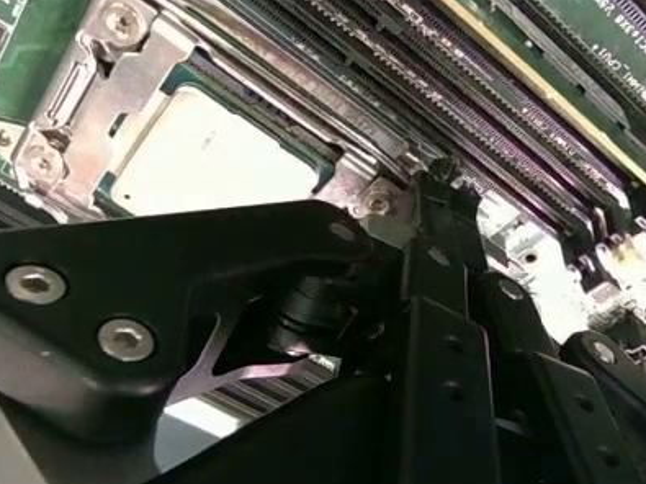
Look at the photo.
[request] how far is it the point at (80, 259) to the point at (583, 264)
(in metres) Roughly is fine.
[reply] I get 0.12 metres.
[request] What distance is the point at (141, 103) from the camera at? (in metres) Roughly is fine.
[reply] Roughly 0.15 metres.
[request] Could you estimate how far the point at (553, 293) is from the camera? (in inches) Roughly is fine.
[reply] Estimated at 7 inches.
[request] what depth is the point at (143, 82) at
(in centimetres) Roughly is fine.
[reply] I'd say 15 centimetres.
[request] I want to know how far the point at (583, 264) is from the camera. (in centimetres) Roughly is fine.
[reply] Roughly 15 centimetres.
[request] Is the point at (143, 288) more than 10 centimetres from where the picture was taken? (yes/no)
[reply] no
